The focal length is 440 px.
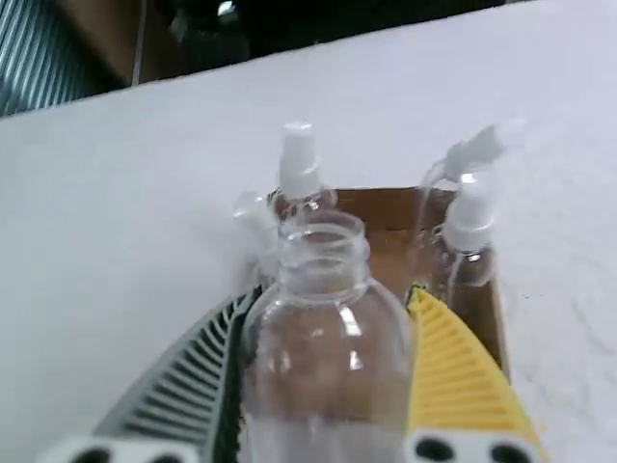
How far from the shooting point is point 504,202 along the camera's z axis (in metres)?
0.334

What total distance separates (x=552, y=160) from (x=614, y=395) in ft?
0.578

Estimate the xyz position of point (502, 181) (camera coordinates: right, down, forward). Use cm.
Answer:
(15.7, -3.7, 34.2)

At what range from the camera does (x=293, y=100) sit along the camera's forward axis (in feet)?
1.280

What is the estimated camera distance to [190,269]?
0.327 metres

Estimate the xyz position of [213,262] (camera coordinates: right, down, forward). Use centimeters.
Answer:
(-6.6, 2.6, 32.9)

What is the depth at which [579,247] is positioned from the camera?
1.034 ft

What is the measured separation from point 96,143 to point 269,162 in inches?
6.07

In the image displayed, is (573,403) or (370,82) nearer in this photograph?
(573,403)

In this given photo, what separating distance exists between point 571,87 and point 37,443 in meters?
0.490

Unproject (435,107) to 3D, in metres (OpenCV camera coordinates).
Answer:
(0.116, -0.104, 0.377)

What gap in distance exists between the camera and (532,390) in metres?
0.275

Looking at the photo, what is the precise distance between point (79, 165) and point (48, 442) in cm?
21.4

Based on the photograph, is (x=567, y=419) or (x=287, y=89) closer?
(x=567, y=419)

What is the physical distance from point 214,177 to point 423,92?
19.7 centimetres

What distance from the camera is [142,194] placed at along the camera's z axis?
35.9cm

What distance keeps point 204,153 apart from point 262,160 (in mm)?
51

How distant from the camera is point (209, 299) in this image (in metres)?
0.316

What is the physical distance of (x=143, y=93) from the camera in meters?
0.406

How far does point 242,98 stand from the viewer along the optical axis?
0.395m

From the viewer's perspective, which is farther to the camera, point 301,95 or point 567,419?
point 301,95
